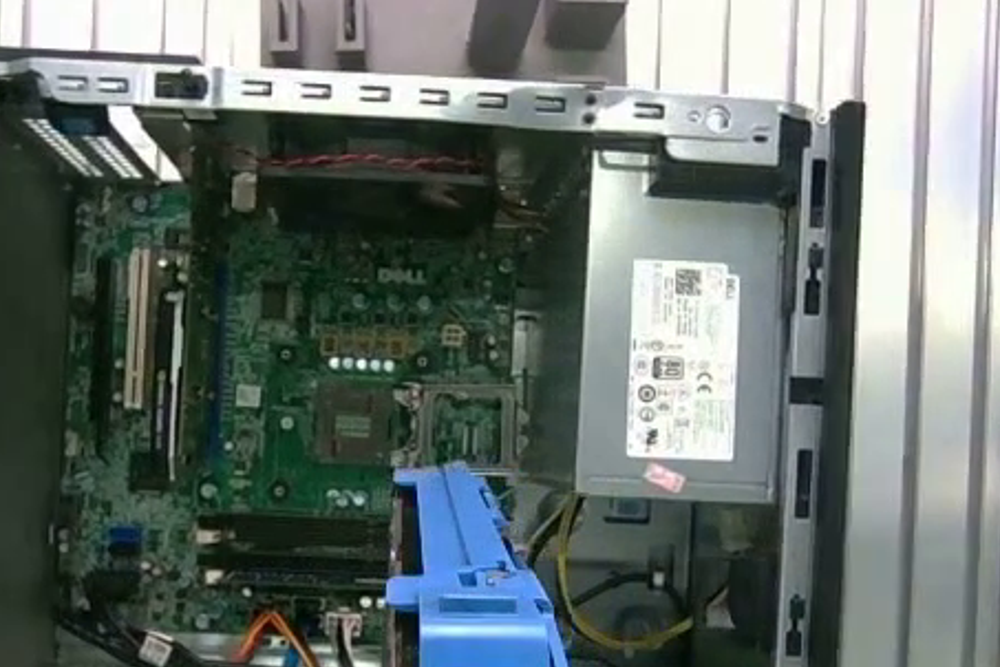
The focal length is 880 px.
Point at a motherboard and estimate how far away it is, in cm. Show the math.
Location: (263, 365)
Endpoints: (67, 403), (519, 423)
Apparent span = sqrt((519 - 67)^2 + (423 - 403)^2) = 452 px
Real span ≈ 24.6 cm
Depth = focal length * real span / apparent span = 880 * 24.6 / 452 = 47.9 cm
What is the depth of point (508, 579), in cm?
13.5
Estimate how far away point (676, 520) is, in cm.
49.7
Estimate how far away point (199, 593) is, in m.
0.479
